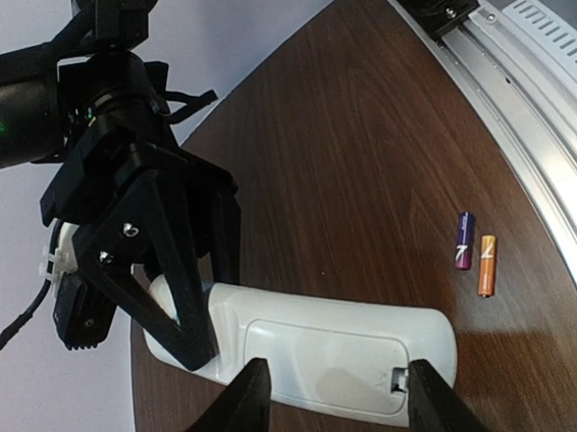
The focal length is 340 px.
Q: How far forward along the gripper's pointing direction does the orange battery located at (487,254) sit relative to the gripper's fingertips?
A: Close to 128 millimetres.
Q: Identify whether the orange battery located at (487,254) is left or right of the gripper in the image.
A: I'm going with right.
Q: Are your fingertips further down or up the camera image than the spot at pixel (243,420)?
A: In the camera image, the fingertips appear further up.
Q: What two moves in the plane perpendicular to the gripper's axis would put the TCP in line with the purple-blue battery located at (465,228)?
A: Move 95 millimetres to the right and 35 millimetres down.
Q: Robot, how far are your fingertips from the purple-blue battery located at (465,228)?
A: About 182 millimetres straight-line.
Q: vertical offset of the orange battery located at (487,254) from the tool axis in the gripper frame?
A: The gripper's vertical error to the orange battery located at (487,254), expressed in its own frame, is 43 millimetres down.
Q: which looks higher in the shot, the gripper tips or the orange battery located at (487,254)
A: In the shot, the orange battery located at (487,254) appears higher than the gripper tips.
